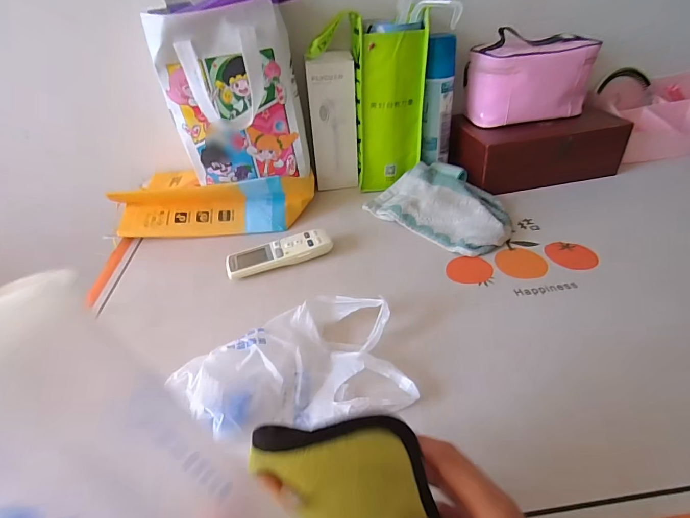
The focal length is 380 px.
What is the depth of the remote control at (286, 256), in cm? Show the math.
Edge pixels: (226, 270), (330, 238)
Actual size across the view: about 15.9 cm
Size in the image = sqrt((330 - 226)^2 + (270 - 238)^2) = 109 px
Distance from the camera = focal length * actual size / size in the image = 380 * 15.9 / 109 = 55.4 cm
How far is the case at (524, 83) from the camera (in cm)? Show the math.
Edge pixels: (464, 77), (589, 77)
Actual size across the view: about 21.6 cm
Size in the image = 589 - 464 = 125 px
Distance from the camera = focal length * actual size / size in the image = 380 * 21.6 / 125 = 65.7 cm
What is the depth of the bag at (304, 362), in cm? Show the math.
Edge pixels: (167, 380), (381, 337)
Actual size across the view: about 22.8 cm
Size in the image = sqrt((381 - 167)^2 + (380 - 337)^2) = 218 px
Distance from the camera = focal length * actual size / size in the image = 380 * 22.8 / 218 = 39.7 cm
